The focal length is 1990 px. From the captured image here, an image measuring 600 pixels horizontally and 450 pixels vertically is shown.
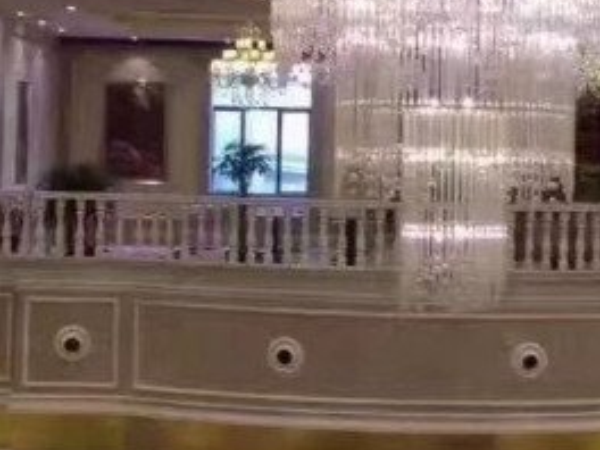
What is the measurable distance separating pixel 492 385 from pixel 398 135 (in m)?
4.53

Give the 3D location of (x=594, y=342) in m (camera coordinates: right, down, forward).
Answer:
(1.66, 0.66, 11.21)

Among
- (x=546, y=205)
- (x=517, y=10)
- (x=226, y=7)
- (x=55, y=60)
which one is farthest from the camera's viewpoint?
(x=55, y=60)

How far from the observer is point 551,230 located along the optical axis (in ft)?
36.9

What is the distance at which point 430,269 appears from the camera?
708 cm

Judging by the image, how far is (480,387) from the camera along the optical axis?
11.0 metres

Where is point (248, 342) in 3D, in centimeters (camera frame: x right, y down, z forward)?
(-29, 66, 1124)

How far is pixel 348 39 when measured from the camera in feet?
21.3

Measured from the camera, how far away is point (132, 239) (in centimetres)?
1168

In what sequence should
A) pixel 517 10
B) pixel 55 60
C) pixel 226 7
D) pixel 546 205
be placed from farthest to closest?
pixel 55 60 > pixel 226 7 > pixel 546 205 > pixel 517 10

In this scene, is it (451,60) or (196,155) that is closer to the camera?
(451,60)

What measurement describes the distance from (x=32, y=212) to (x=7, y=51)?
323 centimetres

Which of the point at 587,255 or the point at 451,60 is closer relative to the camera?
the point at 451,60

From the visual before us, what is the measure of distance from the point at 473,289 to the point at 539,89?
1016 millimetres

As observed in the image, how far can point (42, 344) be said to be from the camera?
458 inches

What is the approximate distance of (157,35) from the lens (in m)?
15.6

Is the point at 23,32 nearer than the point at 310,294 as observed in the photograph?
No

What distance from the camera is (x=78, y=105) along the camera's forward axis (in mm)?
16228

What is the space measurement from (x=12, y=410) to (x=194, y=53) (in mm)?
5215

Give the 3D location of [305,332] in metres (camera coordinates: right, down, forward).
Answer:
(0.03, 0.60, 11.15)

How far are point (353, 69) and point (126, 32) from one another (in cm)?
905

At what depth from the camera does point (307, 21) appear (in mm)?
6495

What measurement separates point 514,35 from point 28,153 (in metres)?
9.52
